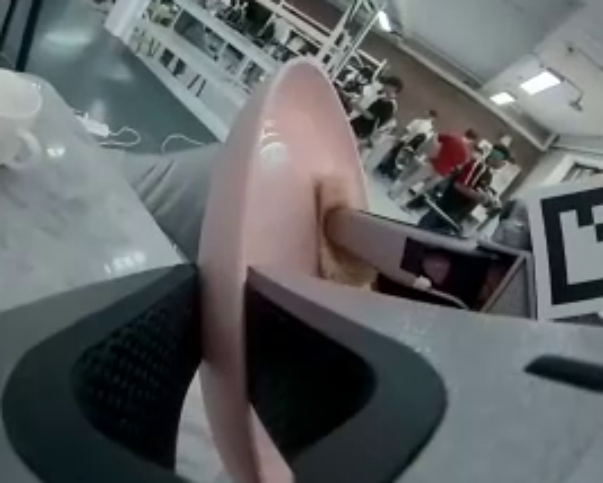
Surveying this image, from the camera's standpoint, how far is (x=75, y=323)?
0.070 m

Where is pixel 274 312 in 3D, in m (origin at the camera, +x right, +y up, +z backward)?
(-0.007, -0.019, -0.095)

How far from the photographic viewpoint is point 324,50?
2.116 metres

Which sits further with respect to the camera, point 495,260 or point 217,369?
point 495,260

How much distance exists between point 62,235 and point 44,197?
59 mm

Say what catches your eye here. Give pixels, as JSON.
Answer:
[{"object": "plate", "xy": [260, 211]}]

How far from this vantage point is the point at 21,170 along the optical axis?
13.17 inches

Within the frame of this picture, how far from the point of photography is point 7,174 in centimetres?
31.6

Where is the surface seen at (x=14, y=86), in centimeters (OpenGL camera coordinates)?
(-34.3, 16.0, -28.6)

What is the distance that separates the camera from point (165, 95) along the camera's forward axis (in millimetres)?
2677

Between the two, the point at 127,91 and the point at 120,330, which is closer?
the point at 120,330

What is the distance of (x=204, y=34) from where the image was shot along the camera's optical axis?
295.1 cm

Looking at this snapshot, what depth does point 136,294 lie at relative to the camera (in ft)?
0.286

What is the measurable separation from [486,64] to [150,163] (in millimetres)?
5388

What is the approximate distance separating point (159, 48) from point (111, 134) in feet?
5.555

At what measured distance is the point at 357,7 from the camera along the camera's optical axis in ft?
6.415

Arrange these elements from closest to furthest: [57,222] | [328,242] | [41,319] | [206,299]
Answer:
[41,319] → [206,299] → [328,242] → [57,222]

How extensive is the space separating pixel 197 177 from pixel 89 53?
252.4cm
